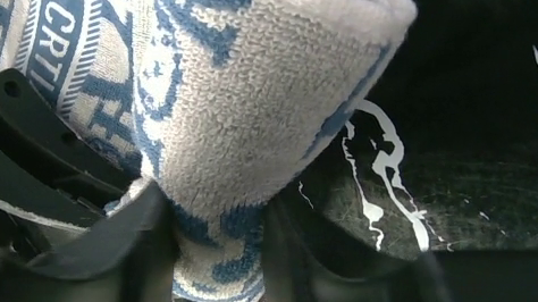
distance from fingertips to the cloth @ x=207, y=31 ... 7.3 centimetres
